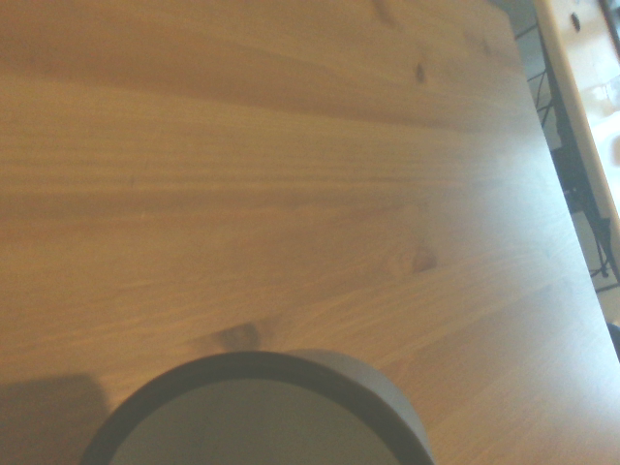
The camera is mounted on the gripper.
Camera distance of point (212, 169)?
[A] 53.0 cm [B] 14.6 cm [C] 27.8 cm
[C]
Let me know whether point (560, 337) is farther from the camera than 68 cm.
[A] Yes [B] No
[B]
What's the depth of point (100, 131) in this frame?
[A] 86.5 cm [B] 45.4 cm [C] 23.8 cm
[C]
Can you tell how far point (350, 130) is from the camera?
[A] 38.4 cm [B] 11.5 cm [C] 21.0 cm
[A]
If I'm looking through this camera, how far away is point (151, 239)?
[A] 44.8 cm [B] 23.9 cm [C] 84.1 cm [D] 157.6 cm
[B]
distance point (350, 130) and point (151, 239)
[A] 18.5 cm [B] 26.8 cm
[A]
